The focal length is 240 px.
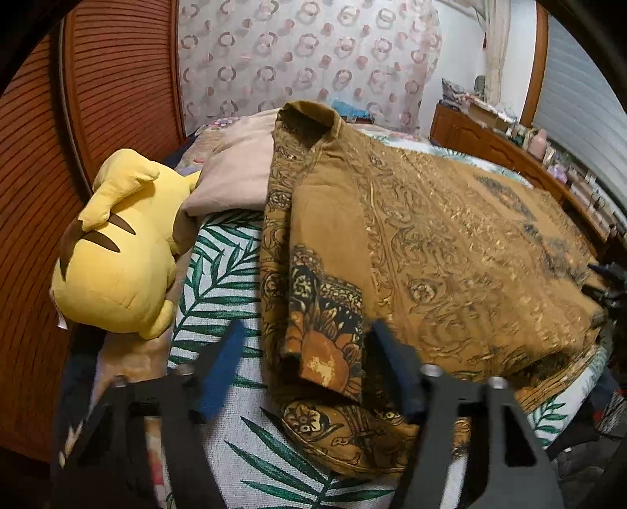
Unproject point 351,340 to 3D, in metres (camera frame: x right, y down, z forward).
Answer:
(0.019, 0.032, 0.099)

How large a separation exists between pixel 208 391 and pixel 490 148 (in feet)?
6.404

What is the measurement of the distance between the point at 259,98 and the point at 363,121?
835 millimetres

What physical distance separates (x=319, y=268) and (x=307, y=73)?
2006mm

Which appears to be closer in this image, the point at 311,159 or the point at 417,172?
the point at 311,159

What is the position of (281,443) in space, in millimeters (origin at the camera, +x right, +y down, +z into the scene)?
(-11, 79, 85)

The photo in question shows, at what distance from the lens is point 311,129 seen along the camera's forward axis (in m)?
0.233

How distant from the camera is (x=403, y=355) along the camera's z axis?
3.21 inches

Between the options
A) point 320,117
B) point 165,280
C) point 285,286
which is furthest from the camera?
point 165,280

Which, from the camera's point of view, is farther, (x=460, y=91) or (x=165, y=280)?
(x=460, y=91)

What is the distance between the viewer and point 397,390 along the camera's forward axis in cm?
7.0

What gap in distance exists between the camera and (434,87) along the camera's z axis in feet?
5.002

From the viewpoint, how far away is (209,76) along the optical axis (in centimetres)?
136.5

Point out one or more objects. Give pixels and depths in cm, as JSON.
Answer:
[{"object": "yellow plush toy", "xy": [118, 259], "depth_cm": 27.1}]

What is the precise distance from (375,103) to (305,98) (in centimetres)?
58.8

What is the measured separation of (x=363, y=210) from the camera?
164 millimetres

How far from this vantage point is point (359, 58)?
1374mm

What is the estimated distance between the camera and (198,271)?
0.142 m
